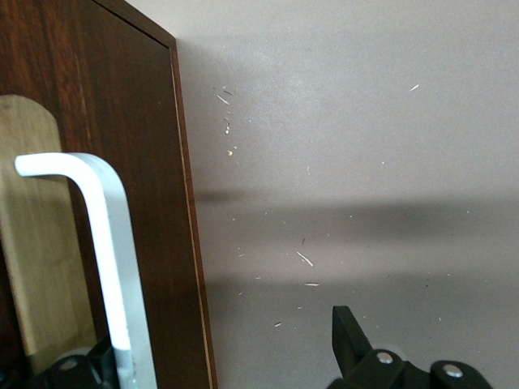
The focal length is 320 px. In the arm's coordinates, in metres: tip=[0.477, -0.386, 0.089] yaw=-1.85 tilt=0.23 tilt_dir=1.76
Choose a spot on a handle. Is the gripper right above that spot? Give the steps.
Handle: pixel (105, 244)
Going straight down, the gripper lands at: (272, 253)
Gap right in the picture ≈ -0.032 m
Gap up in the picture ≈ 0.057 m
Picture right, in the arm's axes = (cos(yaw), sin(yaw)) = (cos(-1.85), sin(-1.85)) = (-0.276, -0.961)
Picture up, in the arm's axes = (-sin(yaw), cos(yaw)) = (0.961, -0.276)
Move = gap right × picture right + gap up × picture up = -0.032 × (-0.276, -0.961) + 0.057 × (0.961, -0.276) = (0.064, 0.015) m
Target = tip + move = (0.477, -0.386) + (0.064, 0.015) = (0.541, -0.371) m
Distance to move = √(0.064² + 0.015²) = 0.066 m
Lined up (within 0.02 m)? 0.066 ≥ 0.02, so no
